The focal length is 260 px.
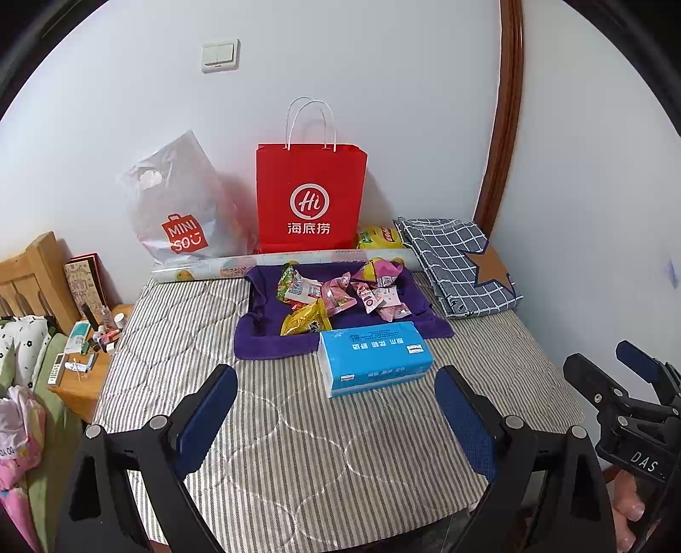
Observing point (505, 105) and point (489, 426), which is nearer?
point (489, 426)

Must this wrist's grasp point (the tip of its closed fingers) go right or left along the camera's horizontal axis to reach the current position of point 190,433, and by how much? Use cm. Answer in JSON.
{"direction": "left", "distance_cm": 4.7}

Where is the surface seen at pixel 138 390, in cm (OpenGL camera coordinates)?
(-31.6, -15.1, -30.9)

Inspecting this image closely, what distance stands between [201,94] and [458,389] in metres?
0.700

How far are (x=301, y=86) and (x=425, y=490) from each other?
30.93 inches

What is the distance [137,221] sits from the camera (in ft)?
1.420

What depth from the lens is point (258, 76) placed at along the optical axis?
0.421m

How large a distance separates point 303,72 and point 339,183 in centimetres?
30.1

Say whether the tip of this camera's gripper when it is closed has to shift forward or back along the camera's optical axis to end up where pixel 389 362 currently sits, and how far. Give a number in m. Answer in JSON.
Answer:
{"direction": "forward", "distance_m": 0.216}

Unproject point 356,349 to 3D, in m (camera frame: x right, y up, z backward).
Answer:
(0.028, -0.074, -0.357)

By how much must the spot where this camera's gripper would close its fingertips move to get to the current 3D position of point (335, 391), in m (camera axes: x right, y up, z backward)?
(0.000, -0.098, -0.215)

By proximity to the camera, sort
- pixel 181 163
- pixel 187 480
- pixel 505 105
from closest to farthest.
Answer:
pixel 187 480
pixel 181 163
pixel 505 105

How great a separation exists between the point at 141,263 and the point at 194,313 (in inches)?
15.18

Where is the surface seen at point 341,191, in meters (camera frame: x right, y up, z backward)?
(0.011, 0.223, -0.528)

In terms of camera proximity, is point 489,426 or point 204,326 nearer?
point 489,426

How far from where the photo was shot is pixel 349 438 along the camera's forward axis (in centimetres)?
30.9

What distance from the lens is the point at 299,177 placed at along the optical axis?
0.496 meters

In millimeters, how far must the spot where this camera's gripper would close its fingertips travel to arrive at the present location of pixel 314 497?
234

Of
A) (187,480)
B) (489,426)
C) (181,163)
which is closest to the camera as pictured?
(489,426)

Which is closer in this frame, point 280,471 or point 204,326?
point 280,471

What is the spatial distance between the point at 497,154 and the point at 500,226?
0.234 m

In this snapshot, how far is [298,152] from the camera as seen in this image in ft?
1.504

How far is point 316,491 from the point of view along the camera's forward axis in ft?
0.815

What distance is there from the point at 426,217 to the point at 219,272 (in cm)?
60.6

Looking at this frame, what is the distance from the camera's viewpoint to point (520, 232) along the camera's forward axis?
2.037 feet

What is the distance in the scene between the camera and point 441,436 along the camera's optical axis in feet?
1.029

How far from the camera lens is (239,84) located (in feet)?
1.383
